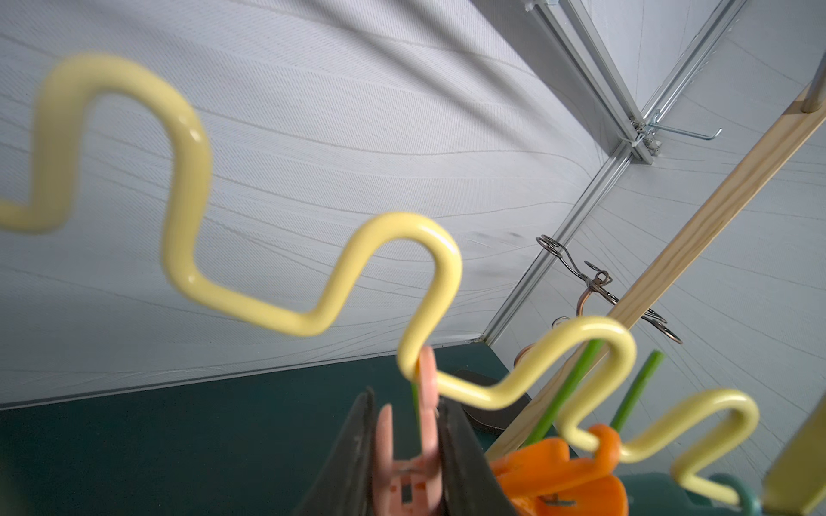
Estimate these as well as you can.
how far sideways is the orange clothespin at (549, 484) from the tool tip 4 centimeters to the right.
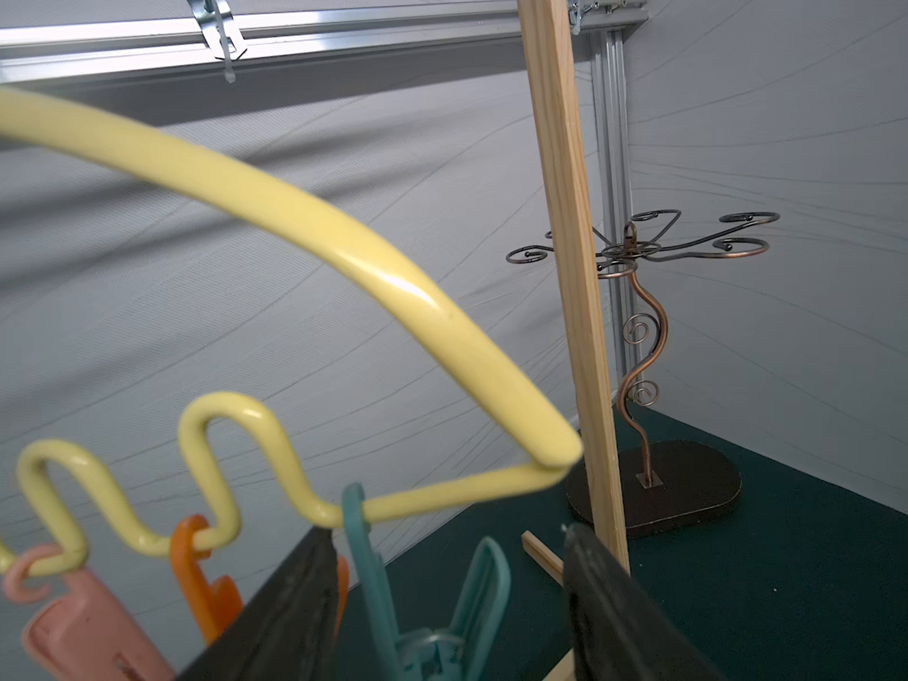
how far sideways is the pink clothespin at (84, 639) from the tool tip 11 centimeters to the left.
